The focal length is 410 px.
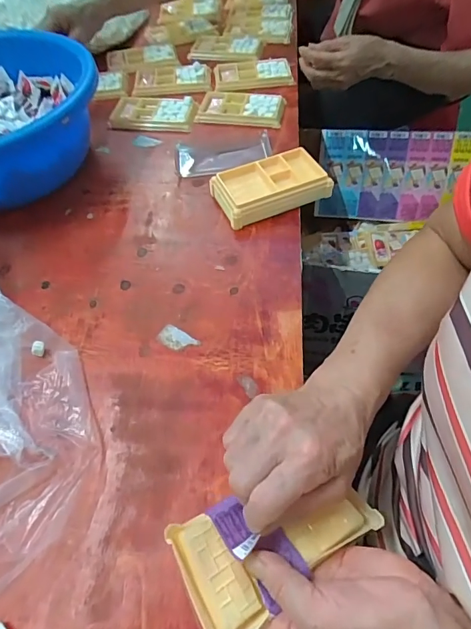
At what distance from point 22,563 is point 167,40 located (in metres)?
0.883

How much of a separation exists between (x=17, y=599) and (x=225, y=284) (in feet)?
1.076

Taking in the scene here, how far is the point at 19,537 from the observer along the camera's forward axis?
316mm

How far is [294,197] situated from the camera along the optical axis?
1.692ft

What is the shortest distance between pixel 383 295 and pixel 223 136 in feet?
1.433

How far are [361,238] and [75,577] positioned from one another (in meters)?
0.736

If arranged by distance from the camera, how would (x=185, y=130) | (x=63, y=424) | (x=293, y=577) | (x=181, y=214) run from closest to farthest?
1. (x=293, y=577)
2. (x=63, y=424)
3. (x=181, y=214)
4. (x=185, y=130)

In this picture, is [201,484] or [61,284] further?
[61,284]

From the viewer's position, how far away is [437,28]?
2.509 feet

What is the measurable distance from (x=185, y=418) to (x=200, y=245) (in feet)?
0.720

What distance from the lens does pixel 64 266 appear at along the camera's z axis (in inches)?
19.44

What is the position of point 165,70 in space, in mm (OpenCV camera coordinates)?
(-127, -443, 741)

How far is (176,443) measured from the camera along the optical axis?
362 mm

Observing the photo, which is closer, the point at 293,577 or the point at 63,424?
the point at 293,577

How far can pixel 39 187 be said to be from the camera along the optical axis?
1.810 ft

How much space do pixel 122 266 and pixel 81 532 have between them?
277 mm

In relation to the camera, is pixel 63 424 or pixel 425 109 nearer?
pixel 63 424

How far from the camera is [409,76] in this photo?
2.277 feet

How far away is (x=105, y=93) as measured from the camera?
0.709 meters

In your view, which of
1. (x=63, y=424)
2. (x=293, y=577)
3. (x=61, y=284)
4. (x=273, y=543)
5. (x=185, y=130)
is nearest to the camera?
(x=293, y=577)

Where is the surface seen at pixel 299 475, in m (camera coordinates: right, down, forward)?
(0.038, 0.094, 0.239)

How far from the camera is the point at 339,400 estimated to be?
0.295m

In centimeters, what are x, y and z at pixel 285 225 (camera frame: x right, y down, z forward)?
(6.3, -11.2, 51.3)
